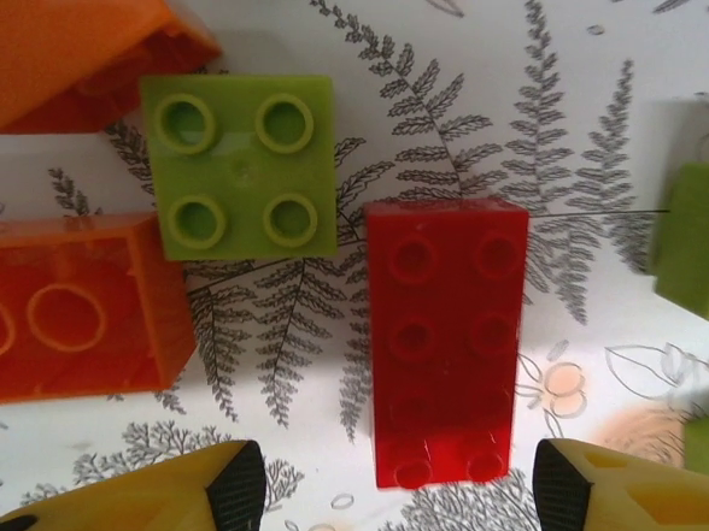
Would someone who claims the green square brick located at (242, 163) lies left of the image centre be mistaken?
No

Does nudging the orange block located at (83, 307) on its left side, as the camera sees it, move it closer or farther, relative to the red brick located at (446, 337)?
Closer

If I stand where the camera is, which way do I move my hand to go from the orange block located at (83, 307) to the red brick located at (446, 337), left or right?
Right

